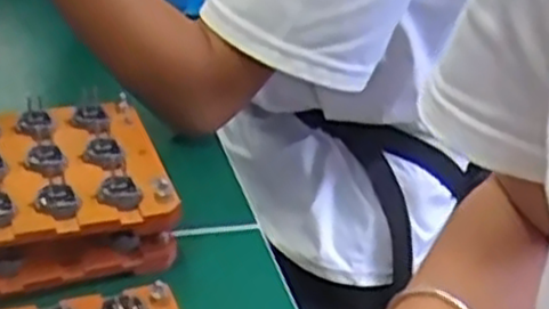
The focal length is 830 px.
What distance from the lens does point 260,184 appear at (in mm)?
801

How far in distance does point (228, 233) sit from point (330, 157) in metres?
0.23

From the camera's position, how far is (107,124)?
599 millimetres

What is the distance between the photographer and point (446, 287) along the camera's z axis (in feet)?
1.32

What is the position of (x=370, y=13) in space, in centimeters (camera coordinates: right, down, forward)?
(6.6, -9.9, 61.7)

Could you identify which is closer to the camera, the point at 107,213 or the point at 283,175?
the point at 107,213

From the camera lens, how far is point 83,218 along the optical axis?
500mm

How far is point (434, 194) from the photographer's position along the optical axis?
2.670 feet

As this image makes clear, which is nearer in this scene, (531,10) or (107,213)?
(531,10)

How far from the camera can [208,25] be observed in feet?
2.07

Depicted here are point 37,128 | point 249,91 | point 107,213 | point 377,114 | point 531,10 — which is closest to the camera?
point 531,10

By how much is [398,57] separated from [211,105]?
17.6 cm

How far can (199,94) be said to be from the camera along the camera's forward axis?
25.27 inches

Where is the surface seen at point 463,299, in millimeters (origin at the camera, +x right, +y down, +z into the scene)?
(87, 68, 399)

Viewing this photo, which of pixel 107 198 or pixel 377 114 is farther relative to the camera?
pixel 377 114

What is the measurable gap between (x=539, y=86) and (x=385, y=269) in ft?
1.69

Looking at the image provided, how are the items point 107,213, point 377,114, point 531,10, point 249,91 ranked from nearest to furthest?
point 531,10, point 107,213, point 249,91, point 377,114

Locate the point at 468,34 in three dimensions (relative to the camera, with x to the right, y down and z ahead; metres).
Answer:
(0.068, -0.042, 0.318)

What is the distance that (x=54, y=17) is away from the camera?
1.01 m

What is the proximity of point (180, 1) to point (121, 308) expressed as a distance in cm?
84.2

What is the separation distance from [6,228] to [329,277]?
0.37m

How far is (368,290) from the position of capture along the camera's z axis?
0.80 metres

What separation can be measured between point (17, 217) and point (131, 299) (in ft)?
0.28
